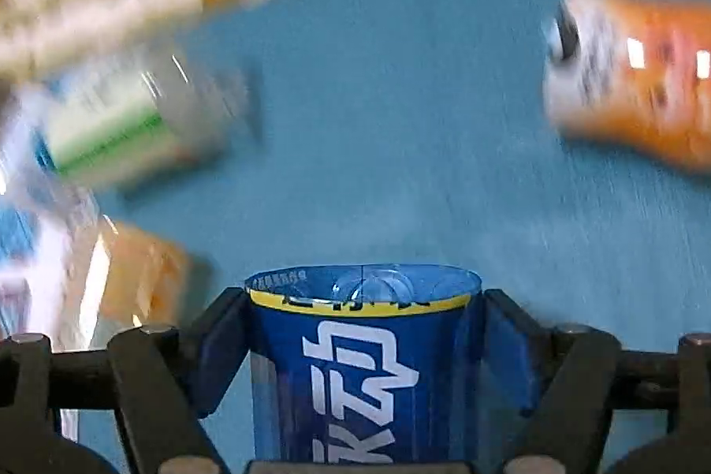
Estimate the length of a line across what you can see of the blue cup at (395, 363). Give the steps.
Real size ≈ 4.9 cm
Edges: (252, 366), (477, 362)
Size in pixels = sqrt((477 - 252)^2 + (366 - 362)^2) = 225 px
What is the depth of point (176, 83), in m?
0.280
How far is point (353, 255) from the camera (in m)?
0.260
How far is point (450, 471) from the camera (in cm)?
5.9
